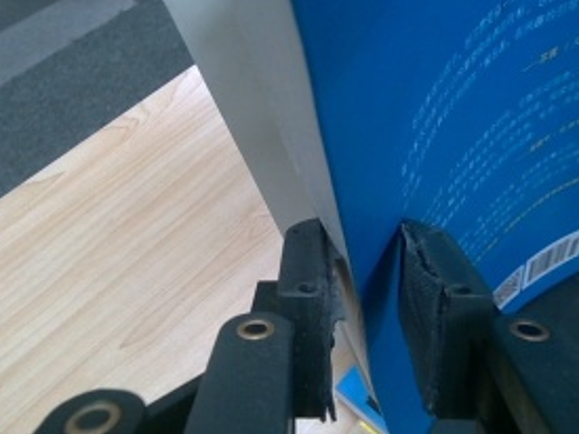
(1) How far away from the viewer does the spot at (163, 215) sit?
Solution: I'd say 15.2 in.
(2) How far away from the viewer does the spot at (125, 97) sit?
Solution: I'd say 49.8 in.
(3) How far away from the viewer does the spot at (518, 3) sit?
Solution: I'd say 4.4 in.
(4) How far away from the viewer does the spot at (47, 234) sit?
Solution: I'd say 15.1 in.
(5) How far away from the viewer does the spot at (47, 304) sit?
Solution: I'd say 14.0 in.
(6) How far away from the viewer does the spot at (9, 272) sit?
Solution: I'd say 14.6 in.
